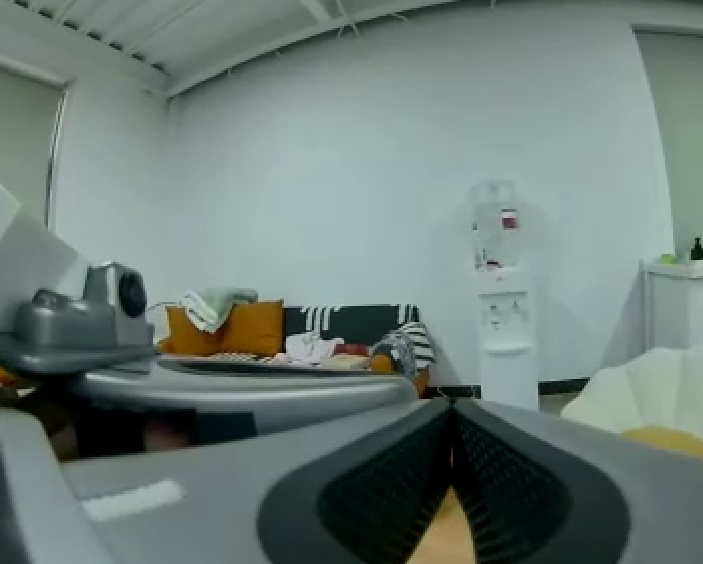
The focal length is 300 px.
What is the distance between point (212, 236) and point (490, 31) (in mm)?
2638

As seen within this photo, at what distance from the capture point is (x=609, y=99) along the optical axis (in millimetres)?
1185

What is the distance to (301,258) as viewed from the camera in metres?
2.232

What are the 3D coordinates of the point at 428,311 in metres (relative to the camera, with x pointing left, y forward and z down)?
(-0.463, 1.851, 0.187)

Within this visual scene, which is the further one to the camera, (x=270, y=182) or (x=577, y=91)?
(x=270, y=182)

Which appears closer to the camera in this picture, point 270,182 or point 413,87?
point 413,87

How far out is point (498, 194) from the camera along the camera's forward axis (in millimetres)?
1380

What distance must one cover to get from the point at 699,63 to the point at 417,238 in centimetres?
244.7

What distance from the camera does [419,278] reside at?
1855mm

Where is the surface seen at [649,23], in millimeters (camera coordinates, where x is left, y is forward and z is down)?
(-1841, 936, -1764)

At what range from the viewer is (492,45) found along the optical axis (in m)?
1.470

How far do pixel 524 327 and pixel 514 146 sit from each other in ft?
3.525

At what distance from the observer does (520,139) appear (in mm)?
1478

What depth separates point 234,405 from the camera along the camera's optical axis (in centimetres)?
8.4

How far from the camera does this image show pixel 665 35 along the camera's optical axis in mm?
936

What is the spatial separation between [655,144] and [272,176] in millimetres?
2644

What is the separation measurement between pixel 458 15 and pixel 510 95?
2.458 feet

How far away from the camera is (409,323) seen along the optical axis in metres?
1.774

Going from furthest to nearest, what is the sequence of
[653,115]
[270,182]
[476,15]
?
[270,182] > [476,15] > [653,115]

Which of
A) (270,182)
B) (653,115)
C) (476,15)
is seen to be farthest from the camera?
(270,182)

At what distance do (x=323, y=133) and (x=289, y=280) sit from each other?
1.071m

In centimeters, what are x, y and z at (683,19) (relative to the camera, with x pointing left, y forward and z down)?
(-212.9, 79.0, -185.6)
